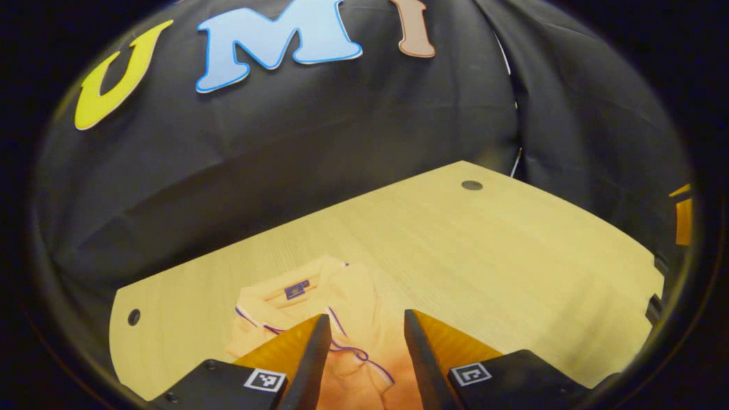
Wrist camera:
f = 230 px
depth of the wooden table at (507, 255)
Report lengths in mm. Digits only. 292
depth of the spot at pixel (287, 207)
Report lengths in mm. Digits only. 497
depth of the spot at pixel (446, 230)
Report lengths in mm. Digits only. 384
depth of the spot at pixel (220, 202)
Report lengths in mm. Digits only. 417
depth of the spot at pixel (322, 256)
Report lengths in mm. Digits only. 364
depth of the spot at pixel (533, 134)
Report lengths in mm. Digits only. 573
